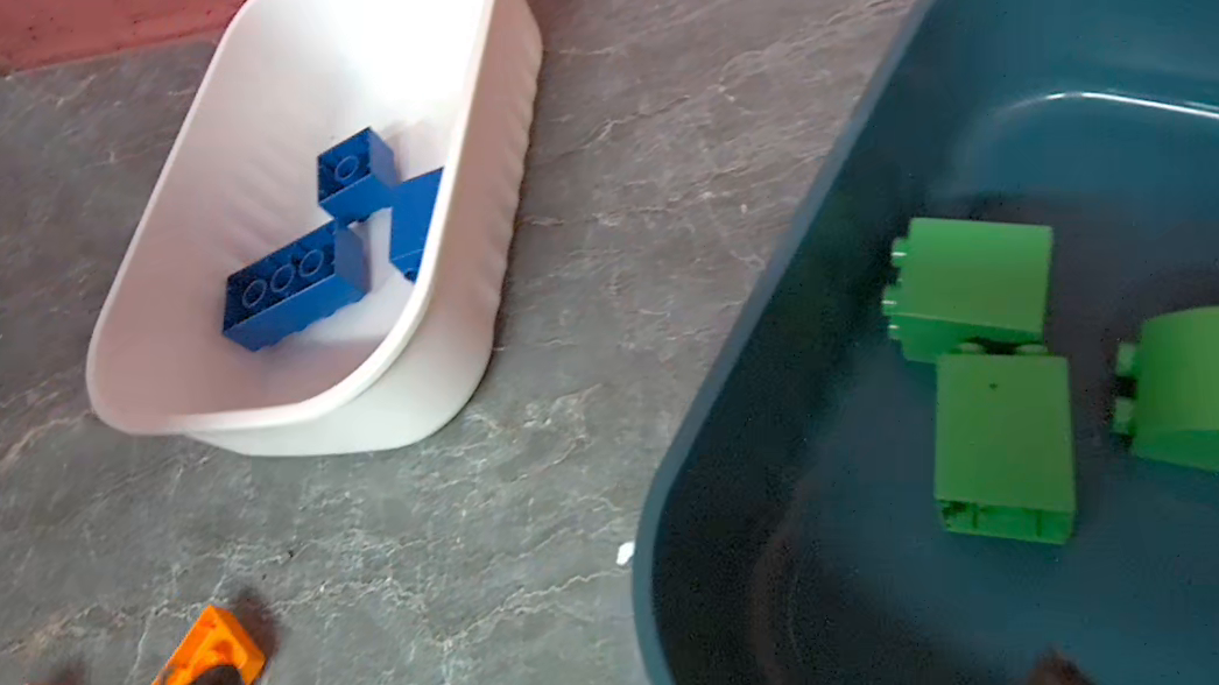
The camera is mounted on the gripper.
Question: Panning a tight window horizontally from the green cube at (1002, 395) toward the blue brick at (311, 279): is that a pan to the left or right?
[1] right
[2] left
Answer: [2]

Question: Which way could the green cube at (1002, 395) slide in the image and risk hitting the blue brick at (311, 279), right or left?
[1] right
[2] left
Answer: [2]

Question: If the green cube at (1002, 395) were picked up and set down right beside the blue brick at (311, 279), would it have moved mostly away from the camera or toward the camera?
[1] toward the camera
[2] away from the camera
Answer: [2]

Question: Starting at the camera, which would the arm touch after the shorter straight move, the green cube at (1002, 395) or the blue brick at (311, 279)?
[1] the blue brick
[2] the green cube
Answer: [2]

